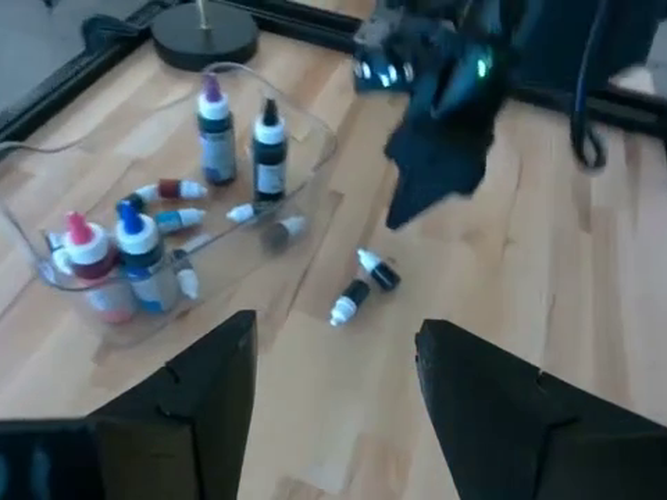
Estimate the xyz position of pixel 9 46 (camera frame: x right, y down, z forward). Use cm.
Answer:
(-162.8, -102.2, 213.1)

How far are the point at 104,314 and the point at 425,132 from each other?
284 millimetres

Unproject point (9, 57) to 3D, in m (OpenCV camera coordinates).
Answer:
(-1.590, -0.944, 2.081)

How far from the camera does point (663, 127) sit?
62.3cm

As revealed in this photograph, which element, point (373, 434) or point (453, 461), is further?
point (373, 434)

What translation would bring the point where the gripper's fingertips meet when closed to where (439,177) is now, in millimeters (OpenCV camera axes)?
(61, -64, 167)

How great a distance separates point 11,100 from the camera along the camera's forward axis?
1.909 meters

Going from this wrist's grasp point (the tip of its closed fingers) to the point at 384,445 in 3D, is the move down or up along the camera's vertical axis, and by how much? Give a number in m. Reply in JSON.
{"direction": "down", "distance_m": 0.128}

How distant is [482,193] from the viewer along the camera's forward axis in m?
0.524

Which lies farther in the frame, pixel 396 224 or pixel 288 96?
pixel 288 96

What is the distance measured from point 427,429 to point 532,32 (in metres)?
0.278

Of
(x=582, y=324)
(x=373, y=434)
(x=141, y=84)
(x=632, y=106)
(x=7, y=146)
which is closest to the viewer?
(x=373, y=434)

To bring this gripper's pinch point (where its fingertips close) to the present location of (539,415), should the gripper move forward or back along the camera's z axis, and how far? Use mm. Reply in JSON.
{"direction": "back", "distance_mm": 45}

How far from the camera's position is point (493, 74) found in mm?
290

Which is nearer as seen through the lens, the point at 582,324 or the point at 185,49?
the point at 582,324

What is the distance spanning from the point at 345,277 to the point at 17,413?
289 mm

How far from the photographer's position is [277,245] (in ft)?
1.441

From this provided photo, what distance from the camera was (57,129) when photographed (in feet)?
1.649

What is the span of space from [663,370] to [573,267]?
0.384 ft

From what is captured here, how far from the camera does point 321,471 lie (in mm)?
324

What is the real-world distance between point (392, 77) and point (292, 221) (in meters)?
0.176

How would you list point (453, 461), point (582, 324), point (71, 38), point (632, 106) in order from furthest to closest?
point (71, 38), point (632, 106), point (582, 324), point (453, 461)

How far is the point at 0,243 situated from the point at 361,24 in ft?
1.882

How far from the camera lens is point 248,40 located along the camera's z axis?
622 mm

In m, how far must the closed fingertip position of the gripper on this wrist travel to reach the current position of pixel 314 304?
0.301

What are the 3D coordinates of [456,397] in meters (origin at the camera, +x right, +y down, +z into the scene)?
(0.023, 0.028, 0.087)

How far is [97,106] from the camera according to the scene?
0.537m
